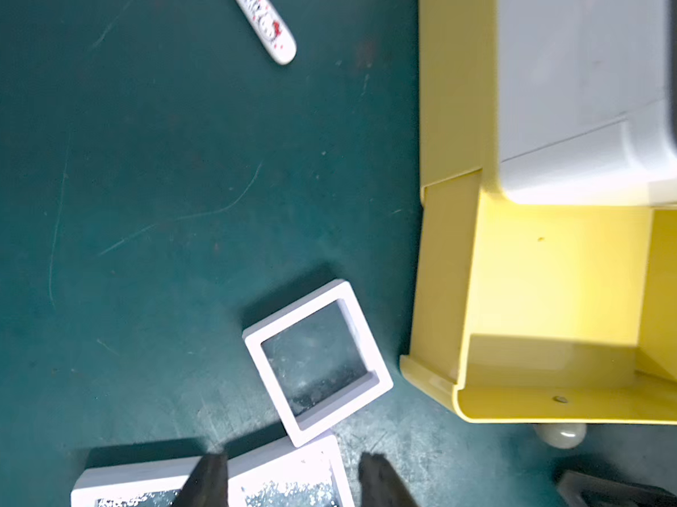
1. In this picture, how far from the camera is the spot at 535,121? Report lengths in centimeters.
16.9
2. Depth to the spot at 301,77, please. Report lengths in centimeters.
23.7
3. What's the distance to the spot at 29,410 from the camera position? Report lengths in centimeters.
18.7
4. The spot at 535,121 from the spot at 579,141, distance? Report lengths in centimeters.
2.3
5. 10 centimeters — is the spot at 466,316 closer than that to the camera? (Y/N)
N.
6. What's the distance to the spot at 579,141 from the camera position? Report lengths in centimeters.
15.1
